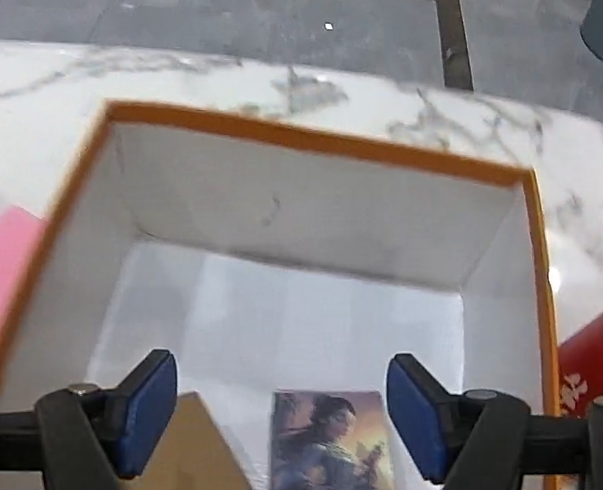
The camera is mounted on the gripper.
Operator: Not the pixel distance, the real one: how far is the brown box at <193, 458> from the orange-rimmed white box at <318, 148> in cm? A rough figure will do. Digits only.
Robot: 16
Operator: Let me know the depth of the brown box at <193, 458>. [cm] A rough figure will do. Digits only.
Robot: 27
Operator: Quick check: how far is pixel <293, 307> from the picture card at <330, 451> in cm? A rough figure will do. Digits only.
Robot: 10
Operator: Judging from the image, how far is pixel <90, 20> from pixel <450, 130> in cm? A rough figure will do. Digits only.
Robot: 97
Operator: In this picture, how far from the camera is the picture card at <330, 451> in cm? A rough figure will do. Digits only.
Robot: 27
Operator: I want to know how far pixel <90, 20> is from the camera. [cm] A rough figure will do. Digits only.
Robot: 113
